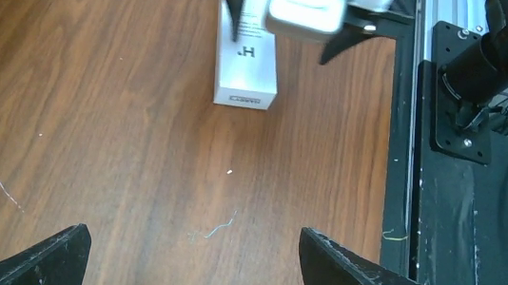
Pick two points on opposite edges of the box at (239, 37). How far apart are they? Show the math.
True span ≈ 6.0 cm
Opposite edges: (216, 36), (274, 39)
Apparent span = √((274 - 216)² + (39 - 36)²) = 58 px
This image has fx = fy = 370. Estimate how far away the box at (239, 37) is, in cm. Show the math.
Distance = focal length · true span / apparent span = 370 · 6.0 / 58 = 38.3 cm
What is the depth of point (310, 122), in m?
0.396
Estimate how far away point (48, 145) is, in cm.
32.9
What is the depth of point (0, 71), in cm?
34.6
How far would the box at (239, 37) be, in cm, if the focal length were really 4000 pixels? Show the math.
Distance = focal length · true span / apparent span = 4000 · 6.0 / 58 = 413.8 cm
